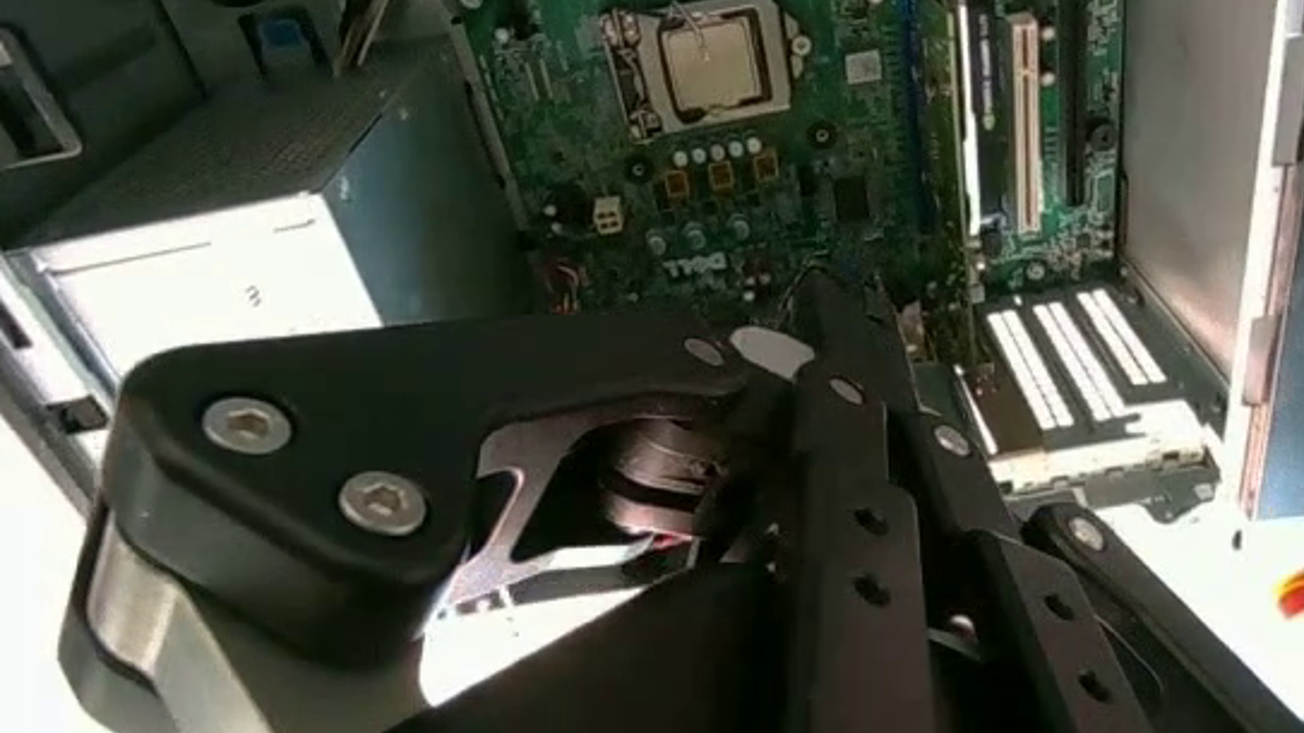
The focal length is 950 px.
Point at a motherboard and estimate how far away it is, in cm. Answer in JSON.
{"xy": [776, 44], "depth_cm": 35.6}
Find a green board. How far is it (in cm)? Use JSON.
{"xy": [834, 181], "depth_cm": 39.1}
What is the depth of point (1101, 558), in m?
0.115
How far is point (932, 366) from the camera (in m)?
0.395
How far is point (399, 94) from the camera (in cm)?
30.2
